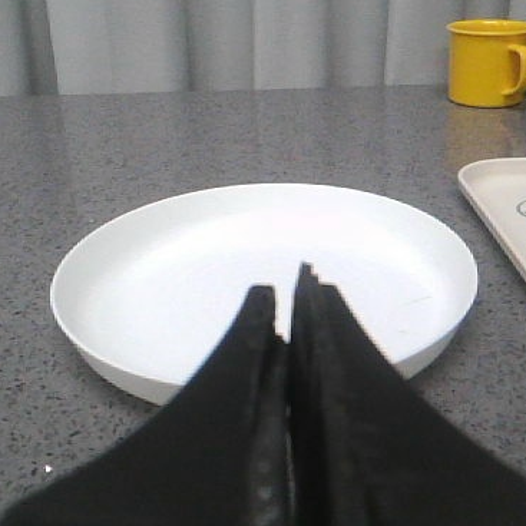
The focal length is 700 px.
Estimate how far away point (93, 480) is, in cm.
6.3
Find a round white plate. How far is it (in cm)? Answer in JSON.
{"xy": [264, 271], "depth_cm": 35.3}
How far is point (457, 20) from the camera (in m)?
0.724
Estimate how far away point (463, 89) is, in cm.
65.6
